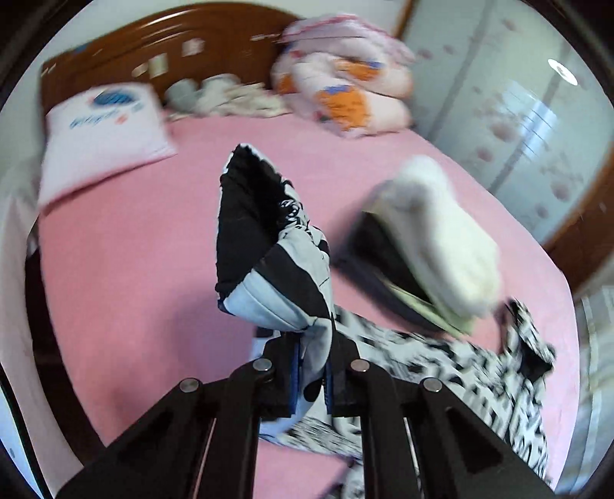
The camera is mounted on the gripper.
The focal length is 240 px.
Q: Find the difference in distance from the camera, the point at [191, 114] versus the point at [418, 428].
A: 53.1 cm
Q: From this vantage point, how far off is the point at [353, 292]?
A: 35.3 cm
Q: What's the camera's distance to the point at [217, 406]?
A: 6.5 cm
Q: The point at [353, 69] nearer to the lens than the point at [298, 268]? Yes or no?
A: No
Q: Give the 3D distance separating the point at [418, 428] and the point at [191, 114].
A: 84.8 cm
